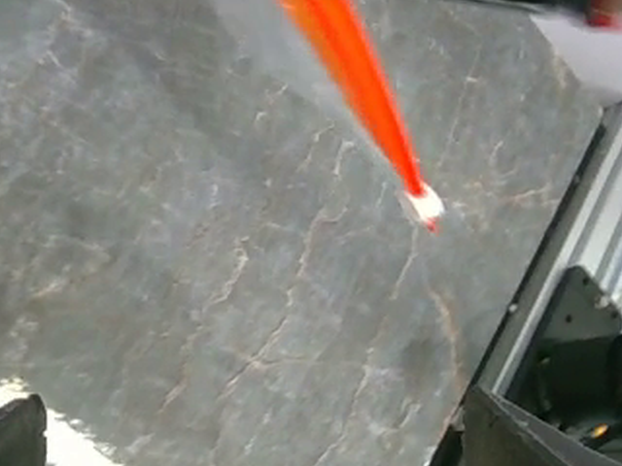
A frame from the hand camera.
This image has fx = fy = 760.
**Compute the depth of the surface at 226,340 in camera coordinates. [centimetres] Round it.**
43 centimetres.

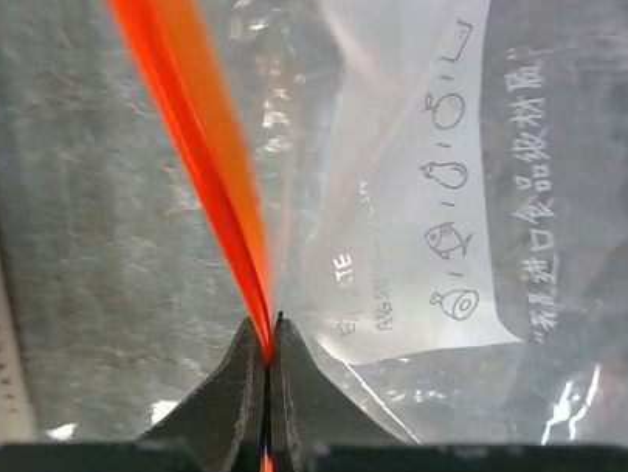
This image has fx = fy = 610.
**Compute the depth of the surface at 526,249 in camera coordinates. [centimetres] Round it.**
18 centimetres.

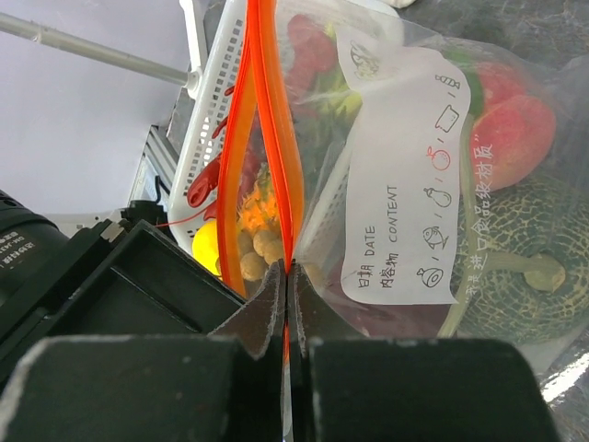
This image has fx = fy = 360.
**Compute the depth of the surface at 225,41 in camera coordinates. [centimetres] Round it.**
44 centimetres.

